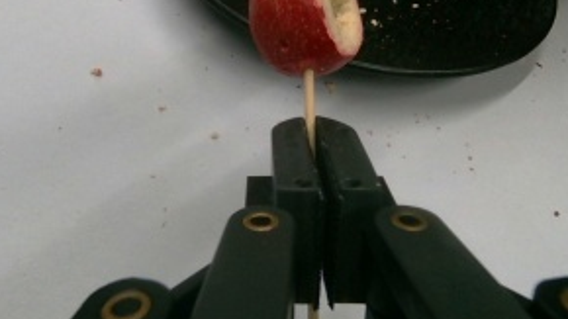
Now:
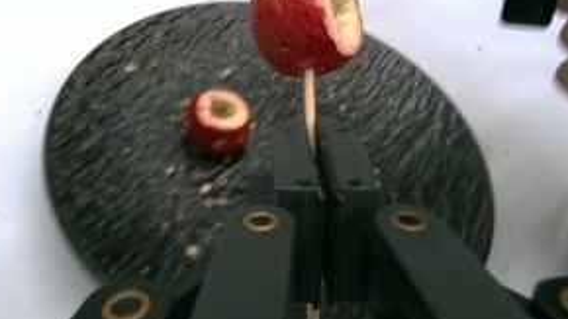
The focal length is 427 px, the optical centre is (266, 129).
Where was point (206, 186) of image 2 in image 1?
out of view
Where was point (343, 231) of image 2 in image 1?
on the gripper
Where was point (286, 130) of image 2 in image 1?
on the gripper
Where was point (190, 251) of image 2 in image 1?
hidden
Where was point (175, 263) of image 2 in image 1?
hidden
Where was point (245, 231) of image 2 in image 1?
on the gripper
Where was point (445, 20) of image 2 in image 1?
out of view
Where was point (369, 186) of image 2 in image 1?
on the gripper
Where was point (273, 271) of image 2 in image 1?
on the gripper
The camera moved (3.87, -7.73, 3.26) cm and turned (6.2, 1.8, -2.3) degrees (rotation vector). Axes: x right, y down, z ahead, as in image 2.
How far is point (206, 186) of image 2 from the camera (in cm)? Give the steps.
Match in image 1: out of view, so can't triangulate
Depth ≈ 18.8 cm
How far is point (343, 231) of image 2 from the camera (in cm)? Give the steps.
Match in image 1: it moves with the camera, so can't triangulate
Depth ≈ 7.2 cm
